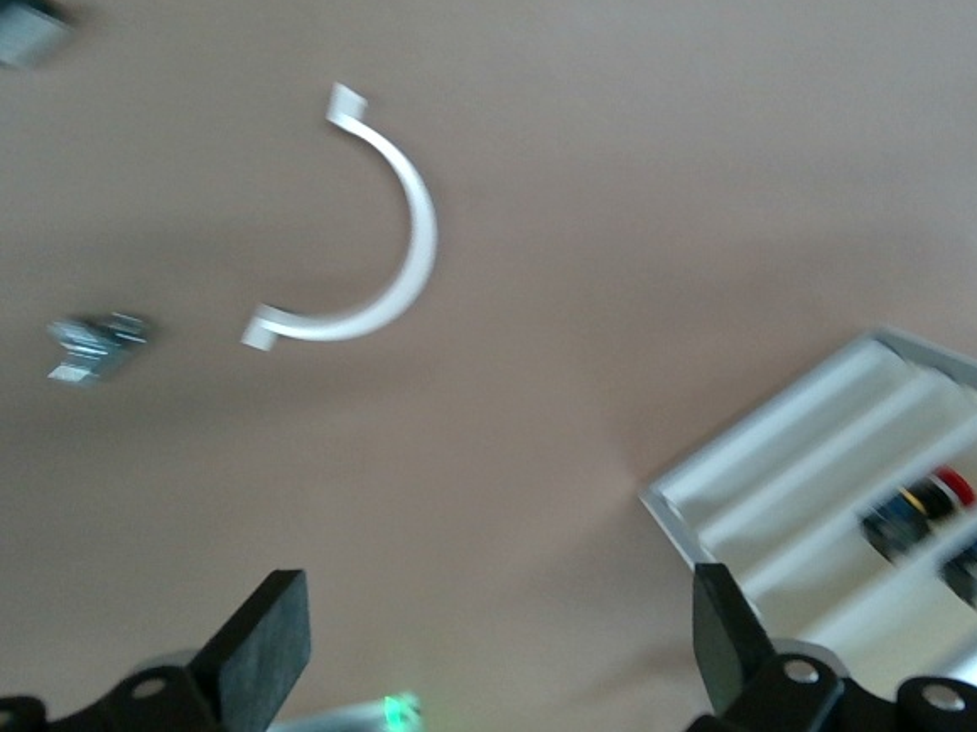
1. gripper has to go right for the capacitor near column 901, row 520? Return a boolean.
true
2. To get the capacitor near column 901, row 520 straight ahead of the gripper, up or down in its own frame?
down
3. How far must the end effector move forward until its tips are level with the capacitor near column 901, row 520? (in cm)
29.8cm
